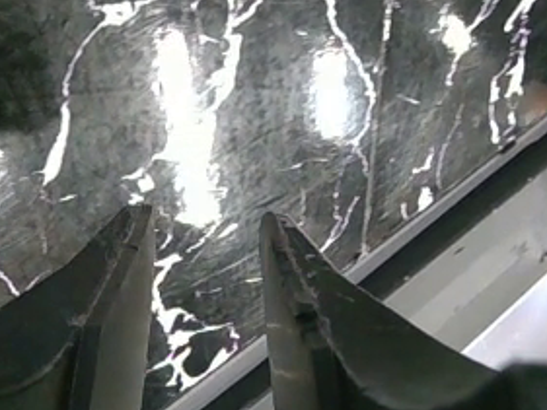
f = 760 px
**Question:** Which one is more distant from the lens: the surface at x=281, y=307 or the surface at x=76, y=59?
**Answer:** the surface at x=76, y=59

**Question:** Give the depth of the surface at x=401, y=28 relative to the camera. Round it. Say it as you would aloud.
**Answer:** twenty-two centimetres

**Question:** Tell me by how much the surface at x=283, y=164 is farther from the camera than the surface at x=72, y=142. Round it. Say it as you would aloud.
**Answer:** six centimetres

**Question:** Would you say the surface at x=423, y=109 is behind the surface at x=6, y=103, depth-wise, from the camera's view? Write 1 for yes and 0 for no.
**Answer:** 1

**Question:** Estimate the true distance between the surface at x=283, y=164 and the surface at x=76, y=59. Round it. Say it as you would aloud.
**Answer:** eight centimetres

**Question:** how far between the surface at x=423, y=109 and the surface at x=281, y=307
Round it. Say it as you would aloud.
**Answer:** sixteen centimetres

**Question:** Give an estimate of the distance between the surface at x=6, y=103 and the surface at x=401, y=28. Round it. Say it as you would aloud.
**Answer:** twelve centimetres

